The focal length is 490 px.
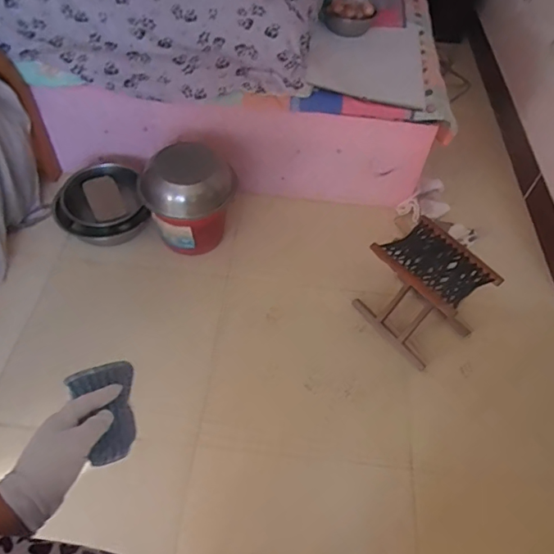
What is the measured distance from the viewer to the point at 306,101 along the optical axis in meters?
1.575

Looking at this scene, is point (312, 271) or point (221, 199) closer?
point (221, 199)

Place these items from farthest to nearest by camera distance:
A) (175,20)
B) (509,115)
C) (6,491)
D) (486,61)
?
(486,61) > (509,115) > (175,20) > (6,491)

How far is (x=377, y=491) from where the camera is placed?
1.230 m

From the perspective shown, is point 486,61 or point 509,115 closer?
point 509,115

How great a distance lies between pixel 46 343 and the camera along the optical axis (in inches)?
60.37

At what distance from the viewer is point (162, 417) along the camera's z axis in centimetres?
139.3

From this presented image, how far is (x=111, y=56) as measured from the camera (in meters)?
1.518

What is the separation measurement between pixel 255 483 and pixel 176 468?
0.216m

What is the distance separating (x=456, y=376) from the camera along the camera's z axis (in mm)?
1485

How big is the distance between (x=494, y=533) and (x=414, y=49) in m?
1.546

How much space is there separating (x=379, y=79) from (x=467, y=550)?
4.613 feet

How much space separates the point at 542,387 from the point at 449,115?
3.028 feet

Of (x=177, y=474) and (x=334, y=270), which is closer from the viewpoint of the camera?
(x=177, y=474)

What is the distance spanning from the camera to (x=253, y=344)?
1533 millimetres

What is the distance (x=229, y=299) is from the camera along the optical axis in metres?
1.631

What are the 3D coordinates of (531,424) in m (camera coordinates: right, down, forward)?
(0.777, 0.452, 1.486)

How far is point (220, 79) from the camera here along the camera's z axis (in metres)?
1.547

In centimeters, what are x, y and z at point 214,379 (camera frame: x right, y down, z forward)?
(-19.1, 31.0, 148.2)

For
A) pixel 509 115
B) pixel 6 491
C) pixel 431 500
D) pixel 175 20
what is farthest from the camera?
pixel 509 115

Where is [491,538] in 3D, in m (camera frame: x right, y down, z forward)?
(0.546, 0.666, 1.240)

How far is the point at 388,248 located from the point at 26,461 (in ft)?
3.773

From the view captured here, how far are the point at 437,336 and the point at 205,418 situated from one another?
0.782 meters
